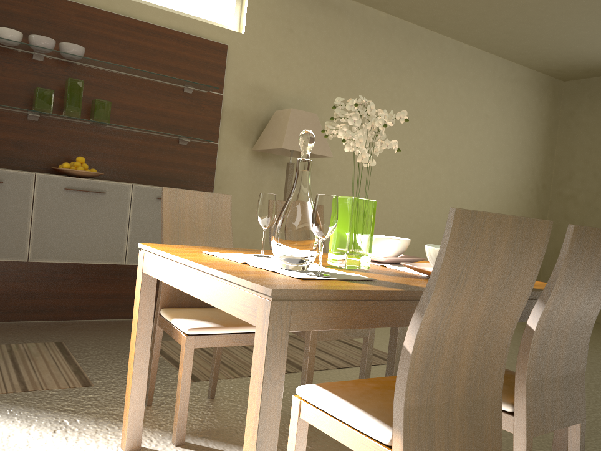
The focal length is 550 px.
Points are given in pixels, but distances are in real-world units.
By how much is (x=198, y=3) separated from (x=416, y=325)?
401cm

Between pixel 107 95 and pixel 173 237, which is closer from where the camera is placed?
pixel 173 237

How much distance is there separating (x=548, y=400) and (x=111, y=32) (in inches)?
146

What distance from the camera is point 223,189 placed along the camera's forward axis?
466cm

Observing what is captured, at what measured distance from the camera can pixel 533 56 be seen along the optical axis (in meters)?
6.31

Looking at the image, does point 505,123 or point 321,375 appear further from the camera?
point 505,123

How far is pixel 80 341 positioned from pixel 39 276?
0.69 metres

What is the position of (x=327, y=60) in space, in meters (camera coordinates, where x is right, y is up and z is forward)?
(0.25, 1.53, 5.13)

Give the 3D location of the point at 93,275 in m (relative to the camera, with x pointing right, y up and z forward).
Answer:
(-1.53, -0.37, 4.09)

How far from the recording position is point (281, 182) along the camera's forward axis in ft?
16.3

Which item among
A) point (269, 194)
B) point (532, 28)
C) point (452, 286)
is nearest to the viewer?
point (452, 286)

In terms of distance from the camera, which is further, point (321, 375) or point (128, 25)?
point (128, 25)

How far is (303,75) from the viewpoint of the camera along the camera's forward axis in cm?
500

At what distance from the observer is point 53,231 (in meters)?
3.60

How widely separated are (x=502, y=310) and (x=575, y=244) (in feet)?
1.16

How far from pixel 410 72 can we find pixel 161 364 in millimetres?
3964

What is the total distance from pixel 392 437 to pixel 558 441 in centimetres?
113

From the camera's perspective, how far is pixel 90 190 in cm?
370

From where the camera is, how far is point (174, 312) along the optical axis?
240 centimetres

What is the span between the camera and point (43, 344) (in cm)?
336

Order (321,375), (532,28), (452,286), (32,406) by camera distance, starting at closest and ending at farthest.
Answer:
(452,286)
(32,406)
(321,375)
(532,28)

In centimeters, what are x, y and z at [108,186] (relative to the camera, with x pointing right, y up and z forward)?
(-131, 27, 376)

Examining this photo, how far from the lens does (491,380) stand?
1425mm
